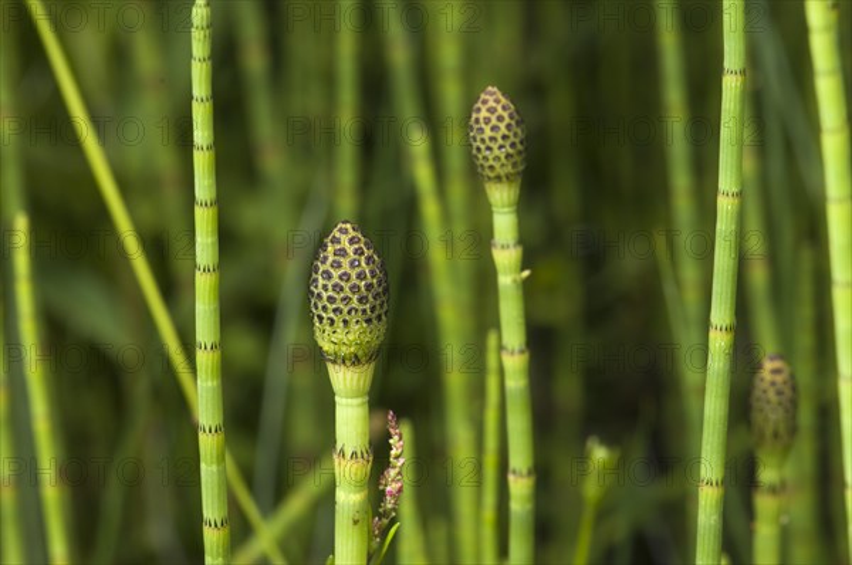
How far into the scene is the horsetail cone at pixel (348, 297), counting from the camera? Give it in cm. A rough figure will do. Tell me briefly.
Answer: Approximately 28 centimeters.
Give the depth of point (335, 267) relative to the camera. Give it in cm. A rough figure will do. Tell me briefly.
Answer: Close to 28 centimeters.
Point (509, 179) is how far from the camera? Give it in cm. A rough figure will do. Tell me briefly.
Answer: Depth: 32 centimeters.
